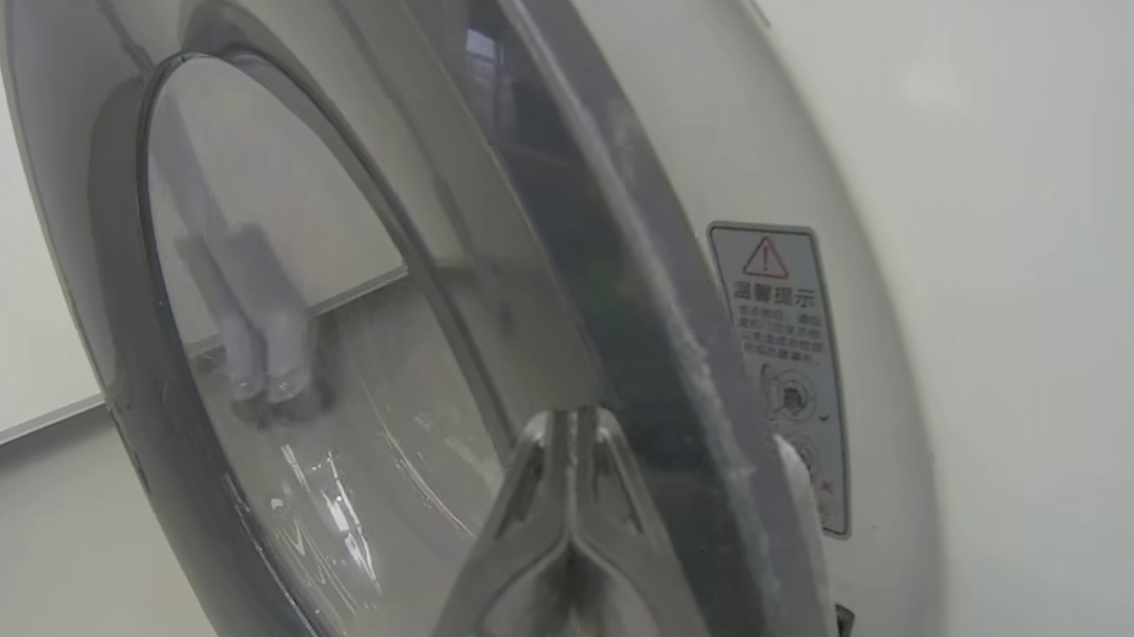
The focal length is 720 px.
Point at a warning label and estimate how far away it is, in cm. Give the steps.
Pixel: (789, 371)
Edge pixels: (757, 225), (851, 519)
Apparent size = √((851 − 757)² + (519 − 225)²) = 309 px
Real size ≈ 7.6 cm
Depth = focal length × real size / apparent size = 720 × 7.6 / 309 = 17.7 cm
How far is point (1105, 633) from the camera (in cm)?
13.9
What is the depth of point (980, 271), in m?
0.131
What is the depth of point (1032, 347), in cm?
13.0
